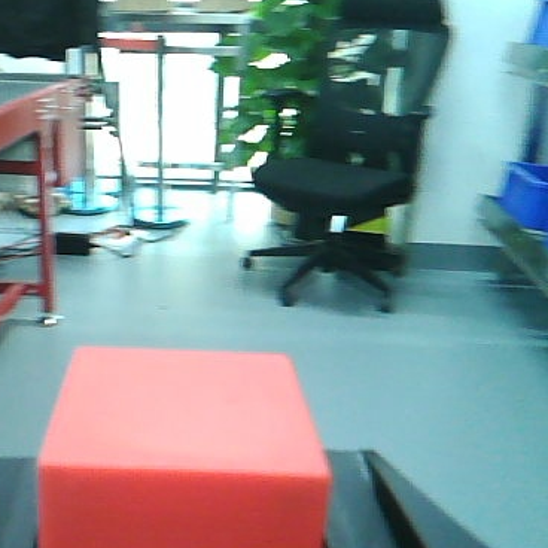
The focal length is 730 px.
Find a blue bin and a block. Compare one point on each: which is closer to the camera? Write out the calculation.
Blue bin: pixel (532, 185), depth ~ 230.4 cm
Block: pixel (185, 481), depth ~ 8.2 cm
Compare the depths: 8.2 < 230.4
Answer: block
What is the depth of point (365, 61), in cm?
278.3
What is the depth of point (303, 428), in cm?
9.0
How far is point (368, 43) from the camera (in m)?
2.77
